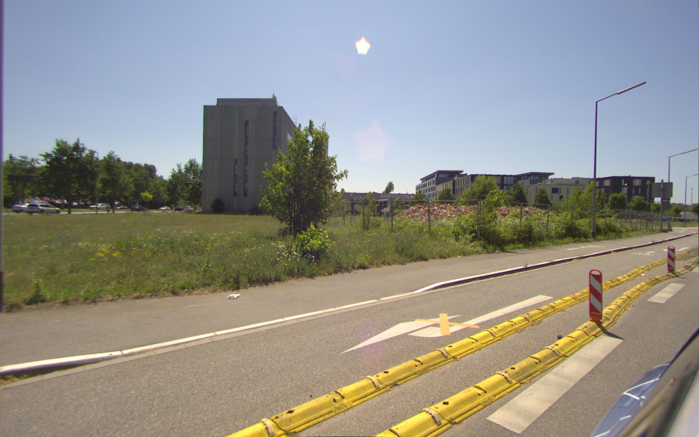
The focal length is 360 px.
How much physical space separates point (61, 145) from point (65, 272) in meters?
56.1

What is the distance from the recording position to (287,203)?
16.3 metres

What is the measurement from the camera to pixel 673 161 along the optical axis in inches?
1614

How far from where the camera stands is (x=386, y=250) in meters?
11.1

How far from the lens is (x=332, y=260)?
8987 millimetres

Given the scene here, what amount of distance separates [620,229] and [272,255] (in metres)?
28.6

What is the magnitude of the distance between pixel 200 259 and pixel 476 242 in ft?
32.1

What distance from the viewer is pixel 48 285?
5806 millimetres

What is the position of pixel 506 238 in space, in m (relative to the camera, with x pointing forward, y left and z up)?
(15.79, -7.06, -1.02)

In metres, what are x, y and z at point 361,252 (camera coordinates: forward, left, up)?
(10.04, -0.47, -1.02)

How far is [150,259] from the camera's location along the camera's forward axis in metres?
9.07

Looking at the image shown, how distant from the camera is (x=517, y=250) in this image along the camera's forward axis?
46.6 ft

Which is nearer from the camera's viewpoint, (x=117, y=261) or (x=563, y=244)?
(x=117, y=261)

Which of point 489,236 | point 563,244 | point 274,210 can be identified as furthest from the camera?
point 563,244

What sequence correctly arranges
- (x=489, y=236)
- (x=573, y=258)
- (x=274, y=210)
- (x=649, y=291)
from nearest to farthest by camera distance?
(x=649, y=291) < (x=573, y=258) < (x=489, y=236) < (x=274, y=210)

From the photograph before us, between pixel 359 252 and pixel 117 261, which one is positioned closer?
pixel 117 261

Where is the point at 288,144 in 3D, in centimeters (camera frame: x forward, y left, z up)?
(1676, 263, 311)

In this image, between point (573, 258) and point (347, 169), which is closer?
point (573, 258)

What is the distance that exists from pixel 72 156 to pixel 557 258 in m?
60.6

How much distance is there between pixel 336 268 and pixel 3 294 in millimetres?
5813

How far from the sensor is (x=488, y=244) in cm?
1377

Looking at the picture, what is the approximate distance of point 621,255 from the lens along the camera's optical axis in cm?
1455

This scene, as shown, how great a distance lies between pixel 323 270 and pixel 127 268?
403 cm
